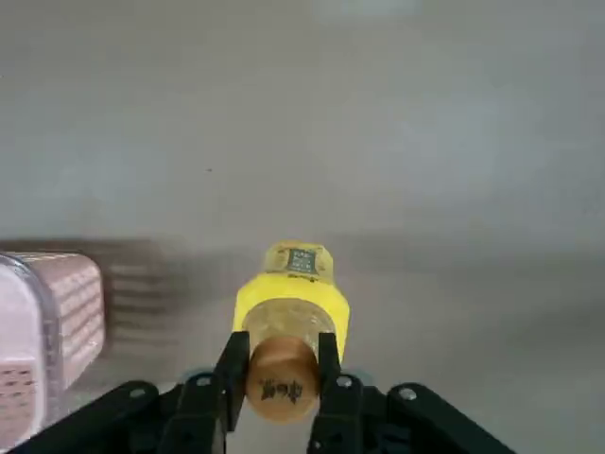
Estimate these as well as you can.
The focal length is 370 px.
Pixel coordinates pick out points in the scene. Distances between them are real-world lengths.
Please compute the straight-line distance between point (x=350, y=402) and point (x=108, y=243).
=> 49.6 centimetres.
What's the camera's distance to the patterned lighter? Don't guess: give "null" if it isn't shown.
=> null
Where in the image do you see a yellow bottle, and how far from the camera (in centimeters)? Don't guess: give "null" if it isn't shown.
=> (x=294, y=298), 18.0 centimetres
